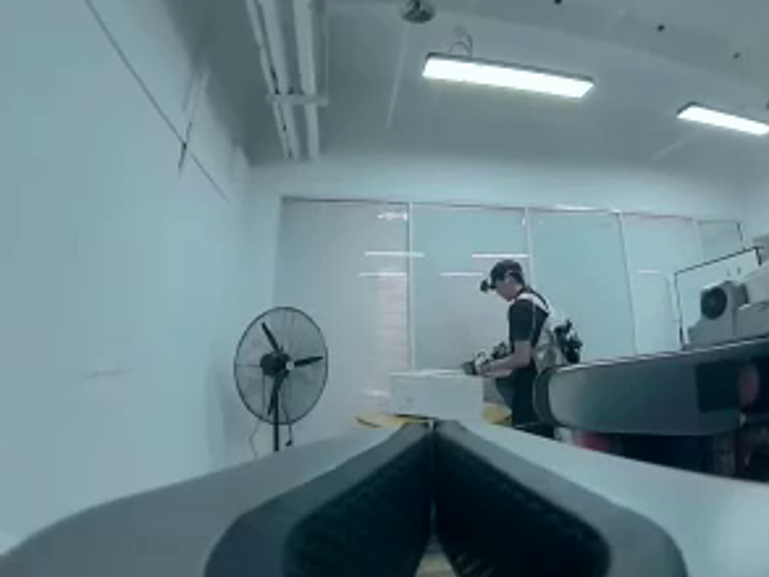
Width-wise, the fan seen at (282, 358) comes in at 2.3 feet.
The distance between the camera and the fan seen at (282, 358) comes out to 8.3 feet.
